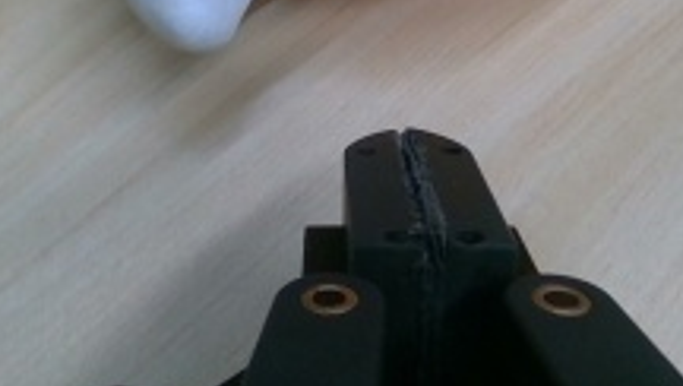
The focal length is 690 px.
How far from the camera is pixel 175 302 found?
128 mm

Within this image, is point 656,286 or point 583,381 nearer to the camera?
point 583,381

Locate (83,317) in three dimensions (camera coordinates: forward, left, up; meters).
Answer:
(0.125, 0.046, -0.022)

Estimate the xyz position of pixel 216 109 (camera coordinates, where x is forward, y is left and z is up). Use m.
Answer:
(0.143, 0.026, 0.018)

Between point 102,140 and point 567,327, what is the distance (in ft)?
0.34

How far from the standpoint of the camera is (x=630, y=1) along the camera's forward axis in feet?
0.54

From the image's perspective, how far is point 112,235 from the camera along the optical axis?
13.1 cm

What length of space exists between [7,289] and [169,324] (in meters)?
0.03

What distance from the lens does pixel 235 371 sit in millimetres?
124

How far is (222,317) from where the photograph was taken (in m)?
0.13

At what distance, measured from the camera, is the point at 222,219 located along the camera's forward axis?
0.13 metres

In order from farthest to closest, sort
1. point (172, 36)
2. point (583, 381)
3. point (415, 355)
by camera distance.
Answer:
1. point (172, 36)
2. point (415, 355)
3. point (583, 381)

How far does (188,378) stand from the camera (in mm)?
123

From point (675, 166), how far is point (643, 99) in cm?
1.7

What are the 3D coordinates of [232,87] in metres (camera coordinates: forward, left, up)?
(0.145, 0.023, 0.023)

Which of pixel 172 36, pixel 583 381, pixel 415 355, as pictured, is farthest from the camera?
pixel 172 36

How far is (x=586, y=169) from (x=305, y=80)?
0.06 metres

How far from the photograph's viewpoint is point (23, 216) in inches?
5.15

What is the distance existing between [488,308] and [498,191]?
66 mm

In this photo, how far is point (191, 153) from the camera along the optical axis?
13.9 cm

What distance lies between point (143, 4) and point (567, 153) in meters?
0.09

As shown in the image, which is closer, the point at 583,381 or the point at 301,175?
the point at 583,381

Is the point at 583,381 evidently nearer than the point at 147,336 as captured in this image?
Yes
